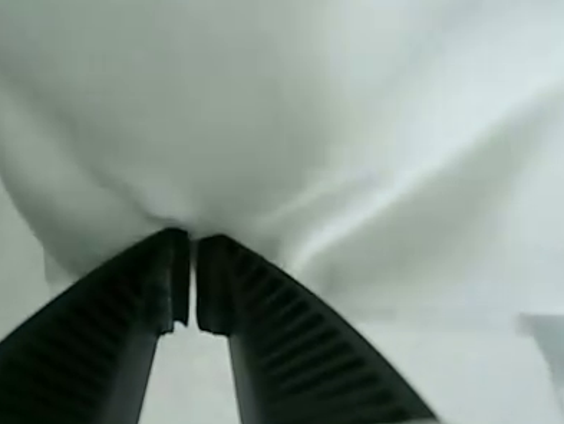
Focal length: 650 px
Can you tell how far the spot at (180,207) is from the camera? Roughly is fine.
14 cm
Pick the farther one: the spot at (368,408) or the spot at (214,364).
the spot at (214,364)
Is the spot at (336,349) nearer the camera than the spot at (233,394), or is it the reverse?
the spot at (336,349)
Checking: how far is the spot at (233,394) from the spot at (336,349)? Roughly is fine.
7 cm
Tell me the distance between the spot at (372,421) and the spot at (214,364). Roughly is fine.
7 cm
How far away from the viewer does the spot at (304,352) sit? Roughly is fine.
10 cm
